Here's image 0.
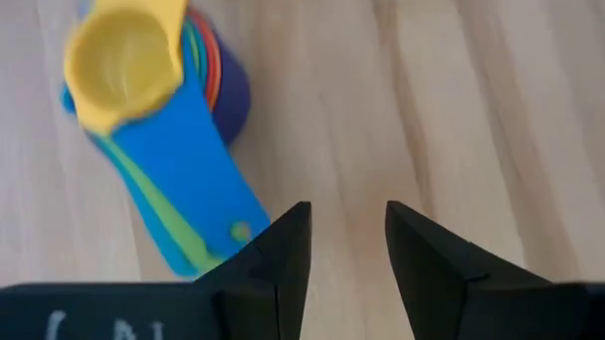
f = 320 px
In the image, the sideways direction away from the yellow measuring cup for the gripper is right.
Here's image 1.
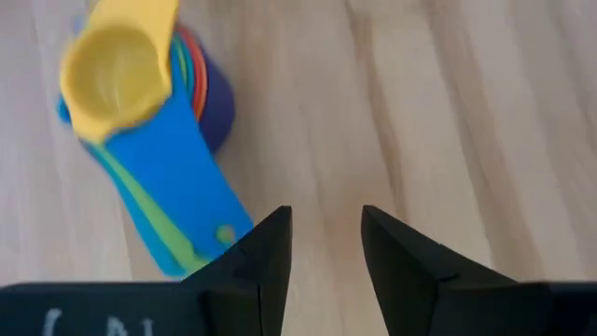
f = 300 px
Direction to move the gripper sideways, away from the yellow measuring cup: right.
